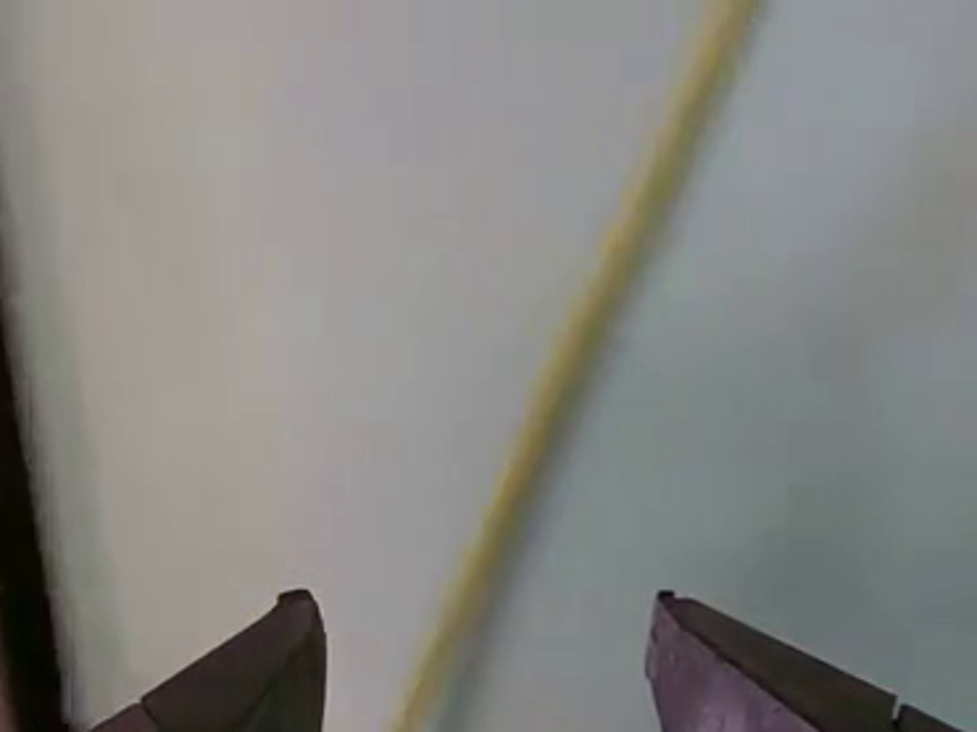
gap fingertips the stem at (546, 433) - 3 cm.
